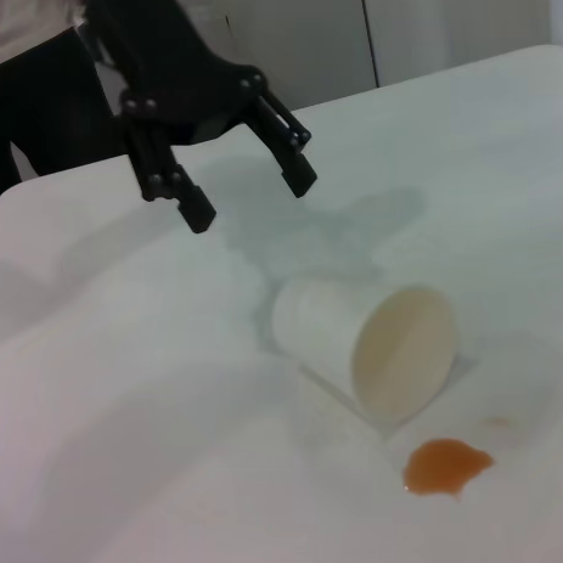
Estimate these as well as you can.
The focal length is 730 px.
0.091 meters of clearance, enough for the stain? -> yes
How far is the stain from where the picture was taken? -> 0.371 meters
